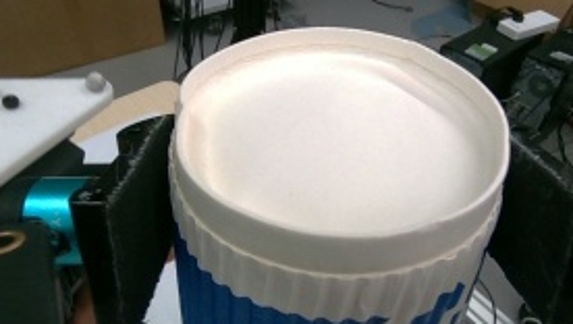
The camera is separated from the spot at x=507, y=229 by 0.09 m.
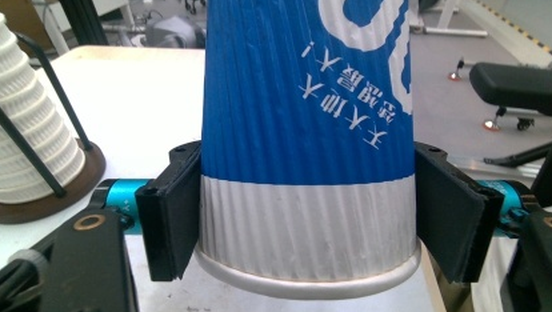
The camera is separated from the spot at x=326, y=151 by 0.07 m.
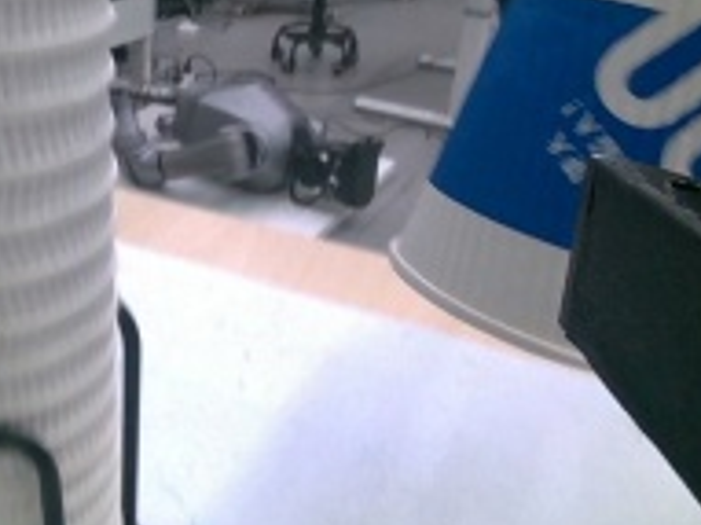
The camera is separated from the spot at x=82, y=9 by 0.18 m.
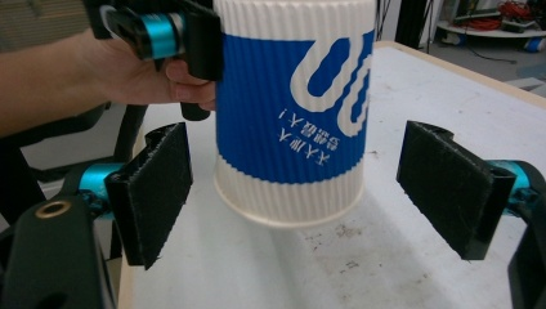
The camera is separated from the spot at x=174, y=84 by 0.21 m.
